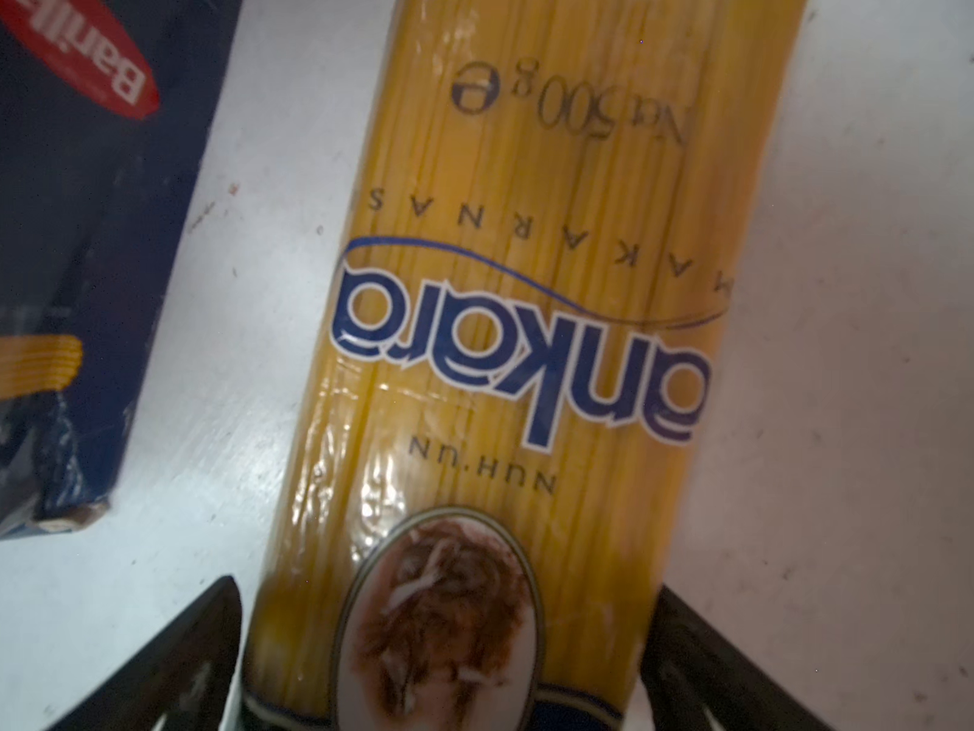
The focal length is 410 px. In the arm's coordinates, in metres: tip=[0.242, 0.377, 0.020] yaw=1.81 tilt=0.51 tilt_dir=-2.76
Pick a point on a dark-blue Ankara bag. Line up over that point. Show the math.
Dark-blue Ankara bag: pixel (531, 315)
Going straight down, the gripper lands at: (435, 598)
Offset right in the picture ≈ 0.018 m
Offset up in the picture ≈ 0.058 m
Picture right, in the arm's axes = (cos(yaw), sin(yaw)) = (cos(1.81), sin(1.81)) = (-0.237, 0.972)
Picture up, in the arm's axes = (-sin(yaw), cos(yaw)) = (-0.972, -0.237)
Move = offset right × picture right + offset up × picture up = 0.018 × (-0.237, 0.972) + 0.058 × (-0.972, -0.237) = (-0.061, 0.004) m
Target = tip + move = (0.242, 0.377) + (-0.061, 0.004) = (0.181, 0.381) m
Distance to move = √((-0.061)² + 0.004²) = 0.061 m
Lined up to begin with (within 0.02 m)? 0.061 ≥ 0.02, so no
